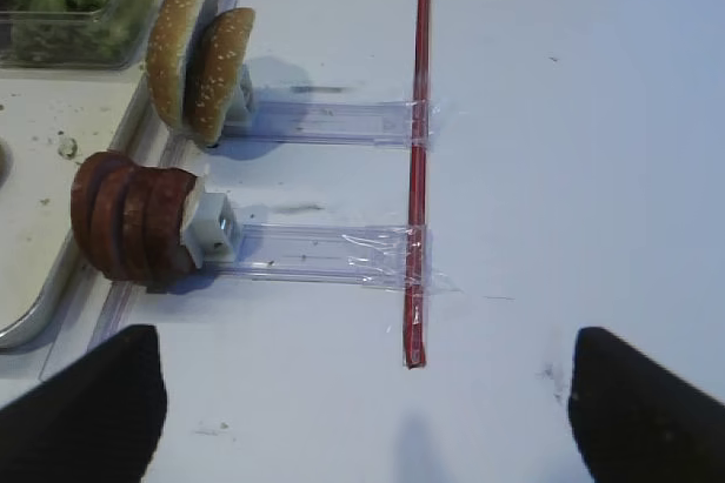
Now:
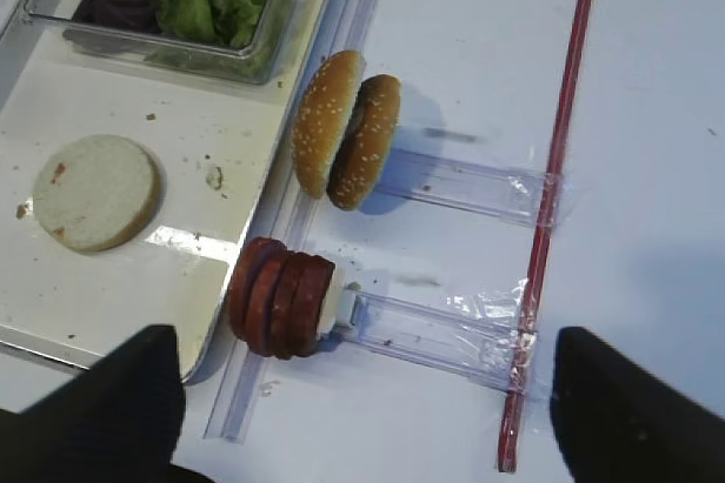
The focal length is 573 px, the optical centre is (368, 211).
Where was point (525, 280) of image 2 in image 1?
[408, 192]
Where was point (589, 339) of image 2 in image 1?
on the gripper
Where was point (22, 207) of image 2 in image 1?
out of view
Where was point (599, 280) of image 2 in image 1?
[479, 179]
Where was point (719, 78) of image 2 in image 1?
[548, 22]
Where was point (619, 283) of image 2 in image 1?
[498, 179]
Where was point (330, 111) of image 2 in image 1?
[178, 5]
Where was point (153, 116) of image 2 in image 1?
[1, 107]
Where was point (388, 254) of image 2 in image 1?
[265, 189]
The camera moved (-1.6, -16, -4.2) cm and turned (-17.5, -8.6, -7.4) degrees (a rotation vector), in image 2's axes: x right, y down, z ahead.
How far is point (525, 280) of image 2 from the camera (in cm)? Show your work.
In image 1: (408, 192)
Lens distortion: small
With the camera's turn undone = (408, 192) rotated by (17.5, 8.6, 7.4) degrees = (516, 19)
Shift in y = 19 - 280 = -261 px
Pixels from centre = 19 - 211 = -192 px
Depth = (focal length * move down - pixels from centre * move ahead) / shift = (573 * (-16) - (-192) * (-4.2)) / (-261) = (-9168 - 806.4) / (-261) = -9974.4 / (-261) = 38.2 cm
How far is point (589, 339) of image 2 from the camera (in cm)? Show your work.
In image 1: it moves with the camera, so can't triangulate
Depth by eye: about 11.0 cm
